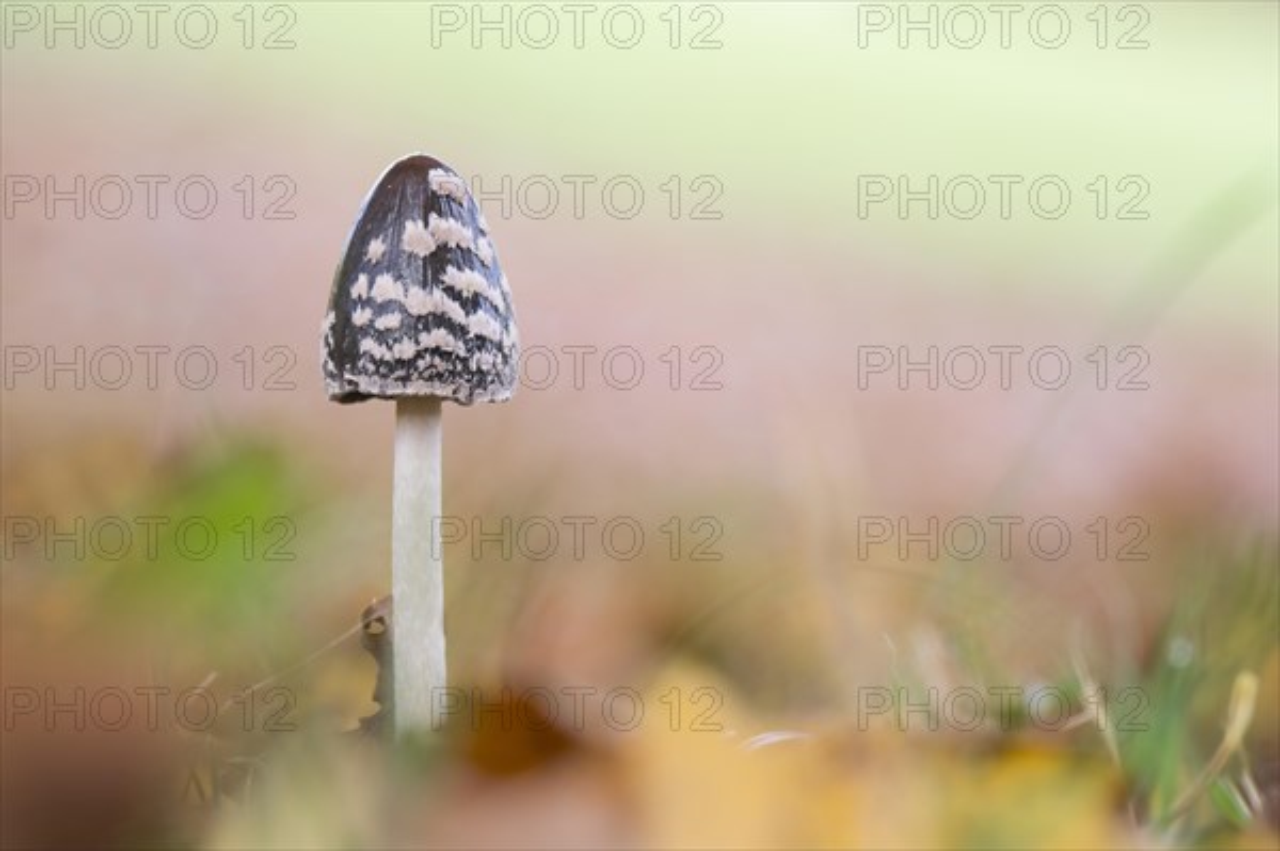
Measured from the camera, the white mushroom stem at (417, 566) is 425mm away.
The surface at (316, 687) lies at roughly 421mm from the camera.
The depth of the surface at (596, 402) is 437mm.
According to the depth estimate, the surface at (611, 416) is 437mm from the camera.
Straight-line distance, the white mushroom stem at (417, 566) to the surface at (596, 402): 60mm.
